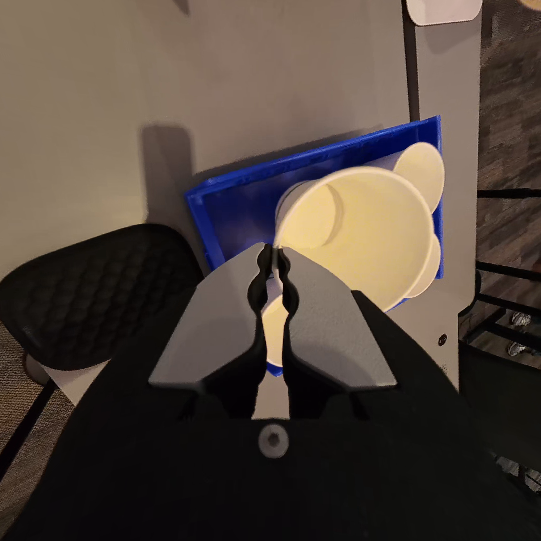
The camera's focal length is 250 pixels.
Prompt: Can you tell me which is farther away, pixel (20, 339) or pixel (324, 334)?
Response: Pixel (20, 339)

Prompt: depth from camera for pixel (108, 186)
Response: 25.7 cm

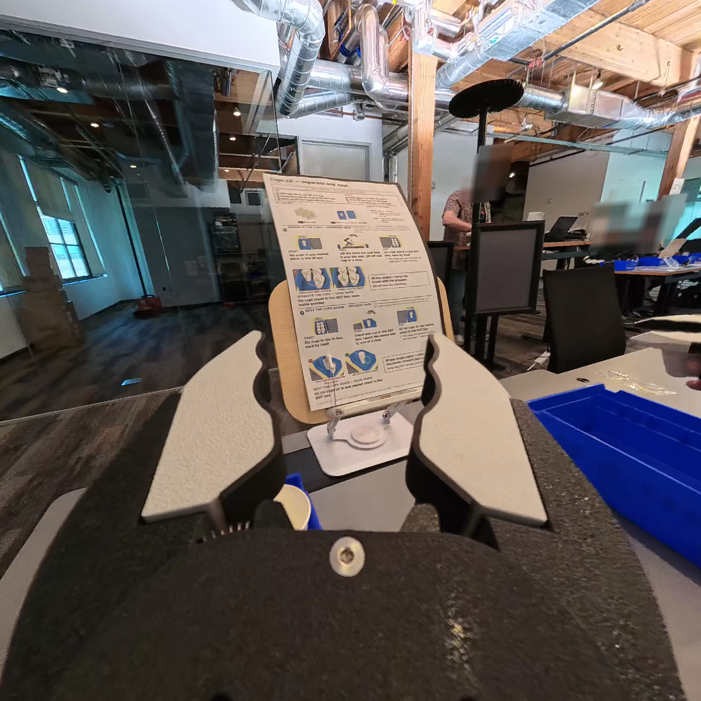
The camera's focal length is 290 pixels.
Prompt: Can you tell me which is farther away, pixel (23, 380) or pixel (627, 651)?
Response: Pixel (23, 380)

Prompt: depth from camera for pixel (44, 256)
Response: 383.0 cm

